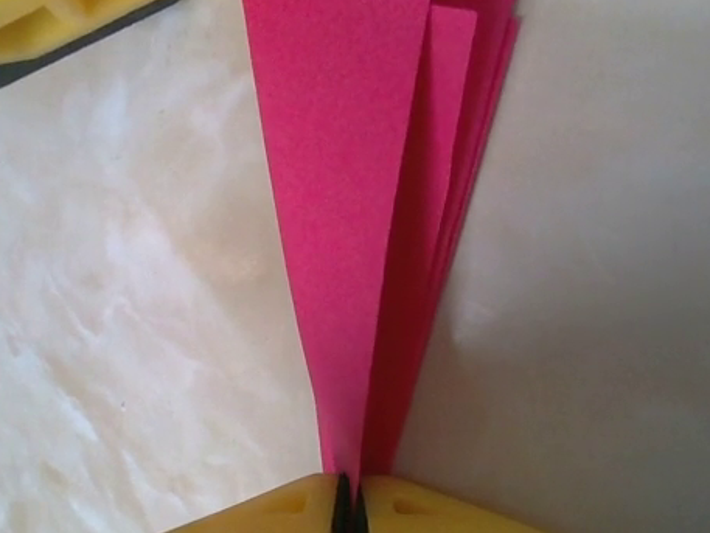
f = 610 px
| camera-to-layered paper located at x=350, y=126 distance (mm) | 83 |
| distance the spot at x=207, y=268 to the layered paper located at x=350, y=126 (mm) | 39 |
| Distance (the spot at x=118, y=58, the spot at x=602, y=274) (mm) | 91 |
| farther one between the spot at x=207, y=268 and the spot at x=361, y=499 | spot at x=207, y=268 |
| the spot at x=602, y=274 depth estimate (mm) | 69 |
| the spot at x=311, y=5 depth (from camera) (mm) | 83 |
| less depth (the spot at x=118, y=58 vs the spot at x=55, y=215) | spot at x=118, y=58 |
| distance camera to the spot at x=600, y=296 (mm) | 69 |
